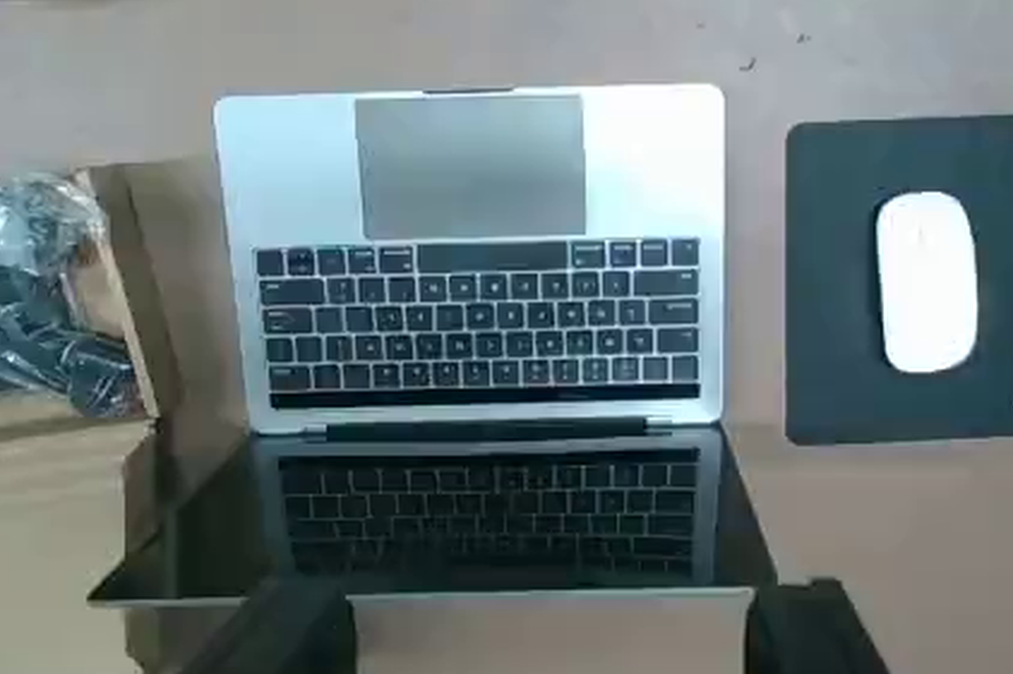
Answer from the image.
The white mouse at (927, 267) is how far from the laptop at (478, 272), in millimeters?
273 mm
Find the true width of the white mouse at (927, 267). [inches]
2.2 in
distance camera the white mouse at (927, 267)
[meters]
0.558 m
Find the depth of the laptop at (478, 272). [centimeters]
57.9 cm
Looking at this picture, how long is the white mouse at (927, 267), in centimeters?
11.2 cm
